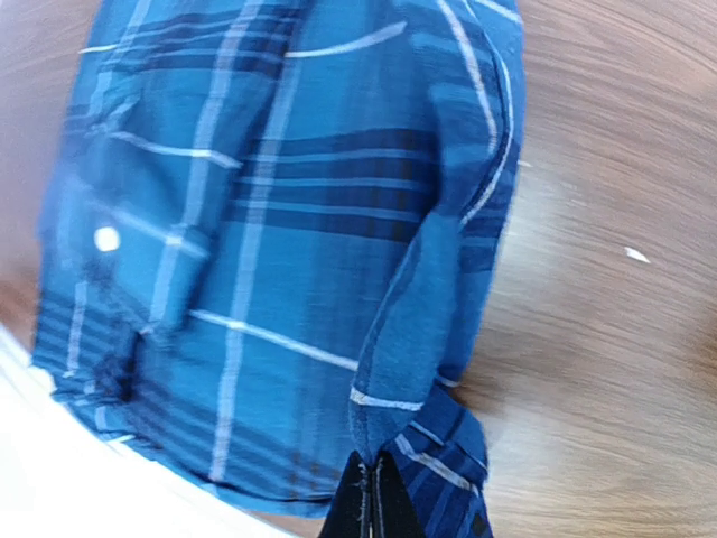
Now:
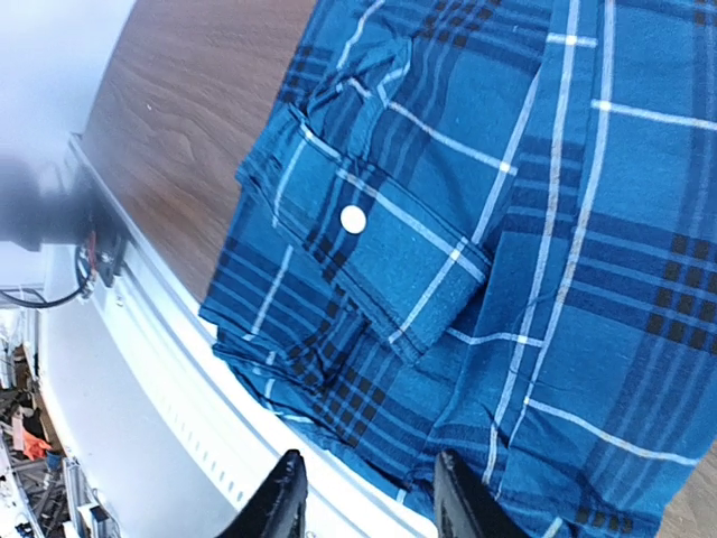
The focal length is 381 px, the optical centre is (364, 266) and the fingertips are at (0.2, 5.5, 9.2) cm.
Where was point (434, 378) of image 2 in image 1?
[196, 363]
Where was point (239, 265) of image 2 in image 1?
[51, 310]
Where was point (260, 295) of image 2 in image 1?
[68, 331]
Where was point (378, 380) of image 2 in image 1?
[155, 378]
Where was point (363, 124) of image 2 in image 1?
[101, 157]
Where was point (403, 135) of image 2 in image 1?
[128, 155]
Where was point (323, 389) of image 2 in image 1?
[125, 398]
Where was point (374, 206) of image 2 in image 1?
[116, 223]
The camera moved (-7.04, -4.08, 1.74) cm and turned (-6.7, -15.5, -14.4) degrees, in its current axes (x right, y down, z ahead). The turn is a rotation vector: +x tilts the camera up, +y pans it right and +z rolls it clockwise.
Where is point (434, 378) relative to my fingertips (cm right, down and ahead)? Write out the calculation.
In image 1: (196, 363)
Lens distortion: too large to triangulate
Estimated depth ~ 16.6 cm
Right of the camera ~ 3.2 cm
Down from the camera ~ 5.1 cm
From the fingertips = (right, down, depth) - fingertips = (3.2, 5.1, 16.6) - (0.2, 5.5, 9.2) = (3.0, -0.4, 7.4) cm
Between the fingers? no
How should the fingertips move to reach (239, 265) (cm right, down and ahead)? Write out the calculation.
In image 1: (51, 310)
Lens distortion: too large to triangulate
Estimated depth ~ 21.9 cm
Right of the camera ~ -7.5 cm
Down from the camera ~ -0.1 cm
From the fingertips = (right, down, depth) - fingertips = (-7.5, -0.1, 21.9) - (0.2, 5.5, 9.2) = (-7.7, -5.6, 12.7) cm
Between the fingers? no
